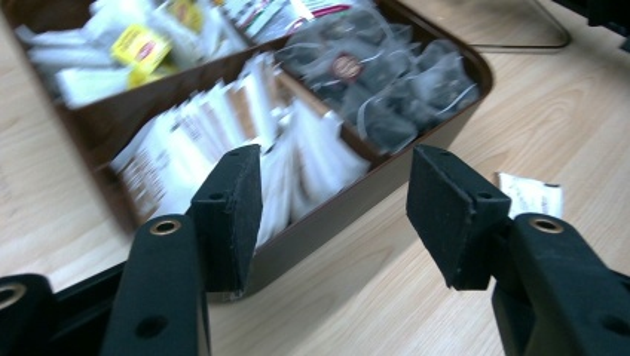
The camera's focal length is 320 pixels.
est. distance the spot at pixel <498, 92> to the spot at pixel <415, 42> (millimetres) ... 119
range to the spot at pixel <415, 42> (millimetres) ... 263
measured depth of the spot at pixel <498, 92> (millimetres) ... 319
the spot at pixel <339, 57> camera depth (millimetres) ... 213
camera depth of the spot at pixel <620, 181> (millimetres) ... 270
